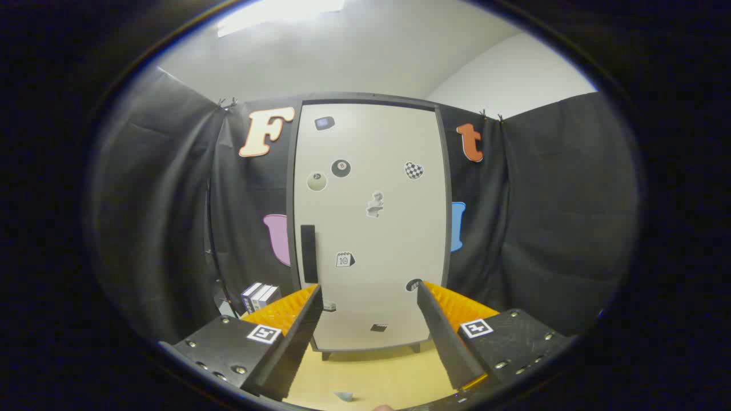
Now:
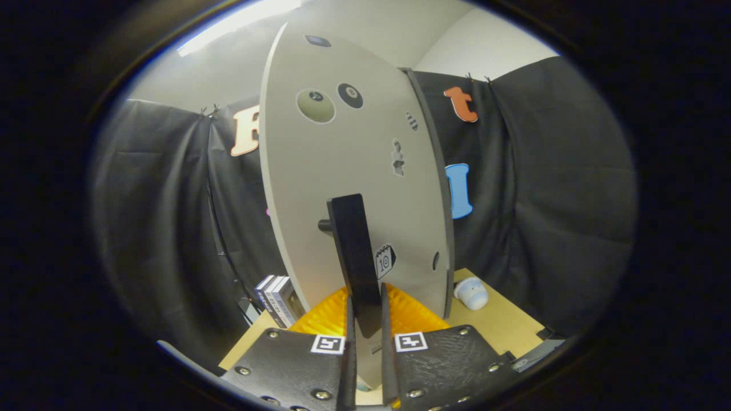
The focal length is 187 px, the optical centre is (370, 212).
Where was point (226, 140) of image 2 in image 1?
[236, 138]
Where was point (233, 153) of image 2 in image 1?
[241, 153]
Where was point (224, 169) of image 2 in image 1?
[228, 167]
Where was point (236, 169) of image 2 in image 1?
[241, 170]
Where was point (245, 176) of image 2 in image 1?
[248, 179]
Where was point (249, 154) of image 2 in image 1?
[257, 158]
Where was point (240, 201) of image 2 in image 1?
[237, 201]
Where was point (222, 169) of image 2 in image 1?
[226, 167]
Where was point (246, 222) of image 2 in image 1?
[239, 221]
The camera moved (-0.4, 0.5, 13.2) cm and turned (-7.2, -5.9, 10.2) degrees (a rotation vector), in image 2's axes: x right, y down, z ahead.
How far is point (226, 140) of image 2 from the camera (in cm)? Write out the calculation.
In image 1: (236, 138)
Lens distortion: too large to triangulate
Depth ≈ 67.8 cm
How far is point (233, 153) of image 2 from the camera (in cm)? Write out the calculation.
In image 1: (241, 153)
Lens distortion: too large to triangulate
Depth ≈ 69.3 cm
